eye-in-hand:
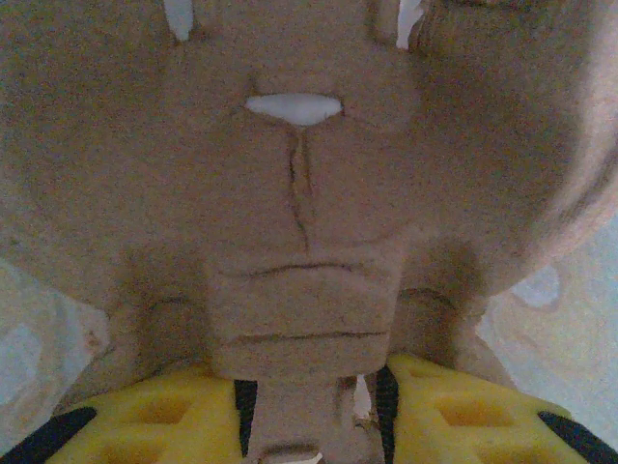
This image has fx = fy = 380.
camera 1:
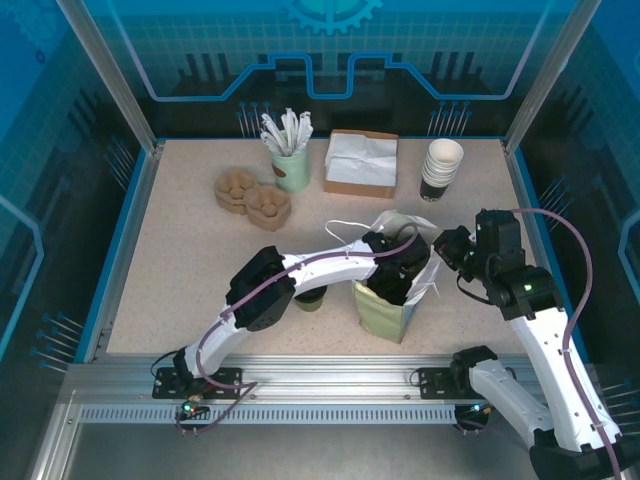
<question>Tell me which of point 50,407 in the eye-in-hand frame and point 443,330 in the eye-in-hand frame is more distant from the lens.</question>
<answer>Point 50,407 in the eye-in-hand frame</answer>
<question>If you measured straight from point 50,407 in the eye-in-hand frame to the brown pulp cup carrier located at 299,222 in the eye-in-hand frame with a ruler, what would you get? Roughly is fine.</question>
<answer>~4 inches</answer>
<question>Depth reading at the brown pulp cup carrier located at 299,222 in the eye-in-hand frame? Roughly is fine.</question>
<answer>~3 inches</answer>
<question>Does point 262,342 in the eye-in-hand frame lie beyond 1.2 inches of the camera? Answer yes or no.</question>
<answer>Yes</answer>
